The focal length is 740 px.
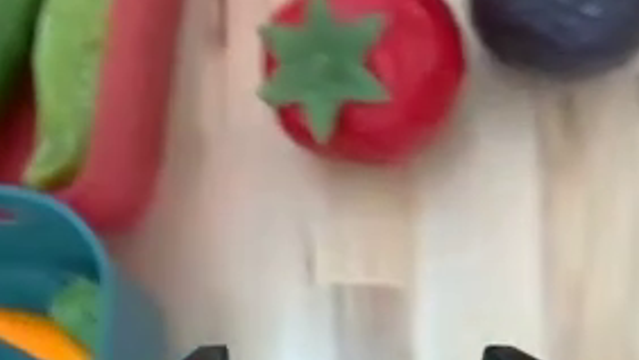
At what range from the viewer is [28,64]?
29.5cm

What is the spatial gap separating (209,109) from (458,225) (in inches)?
4.32

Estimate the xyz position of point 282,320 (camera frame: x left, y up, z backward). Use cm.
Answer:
(1.4, -5.3, -27.0)

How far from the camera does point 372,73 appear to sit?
0.227 m

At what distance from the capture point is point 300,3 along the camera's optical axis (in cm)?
23.9

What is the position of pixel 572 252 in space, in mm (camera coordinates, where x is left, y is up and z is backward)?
(-88, -26, -260)

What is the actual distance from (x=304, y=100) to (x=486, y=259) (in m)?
0.089

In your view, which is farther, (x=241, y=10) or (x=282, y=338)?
(x=241, y=10)

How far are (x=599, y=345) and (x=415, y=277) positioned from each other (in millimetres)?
66

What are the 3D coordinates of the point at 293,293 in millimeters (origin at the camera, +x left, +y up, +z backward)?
(10, -43, -272)

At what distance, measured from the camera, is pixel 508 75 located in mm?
283

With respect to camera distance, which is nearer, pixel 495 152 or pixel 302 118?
pixel 302 118

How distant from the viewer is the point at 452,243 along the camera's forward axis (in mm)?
268

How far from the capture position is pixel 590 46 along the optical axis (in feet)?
0.788

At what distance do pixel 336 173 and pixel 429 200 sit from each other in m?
0.037

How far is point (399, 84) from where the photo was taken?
22.7 centimetres

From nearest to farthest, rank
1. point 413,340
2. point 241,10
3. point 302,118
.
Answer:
point 302,118
point 413,340
point 241,10

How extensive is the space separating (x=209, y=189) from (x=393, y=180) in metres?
0.072

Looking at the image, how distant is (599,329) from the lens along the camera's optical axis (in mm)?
250

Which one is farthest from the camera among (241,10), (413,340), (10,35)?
(241,10)

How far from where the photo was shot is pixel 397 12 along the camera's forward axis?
8.99 inches

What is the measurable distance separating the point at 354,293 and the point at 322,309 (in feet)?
0.043

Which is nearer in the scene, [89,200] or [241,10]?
[89,200]
